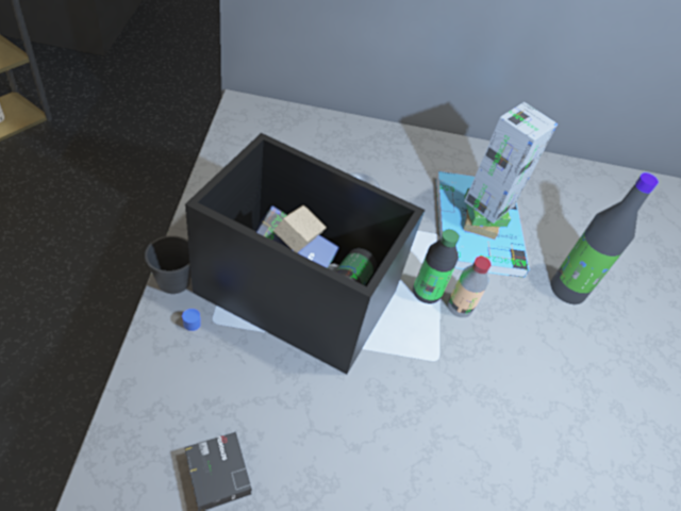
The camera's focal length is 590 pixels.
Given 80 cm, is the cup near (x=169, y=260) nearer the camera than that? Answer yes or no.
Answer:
No
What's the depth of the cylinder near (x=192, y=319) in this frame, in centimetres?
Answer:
The cylinder near (x=192, y=319) sits 96.2 cm from the camera.
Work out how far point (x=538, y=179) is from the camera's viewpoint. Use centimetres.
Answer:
The depth of point (x=538, y=179) is 135.2 cm.
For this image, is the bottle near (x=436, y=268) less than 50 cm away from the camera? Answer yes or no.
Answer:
No
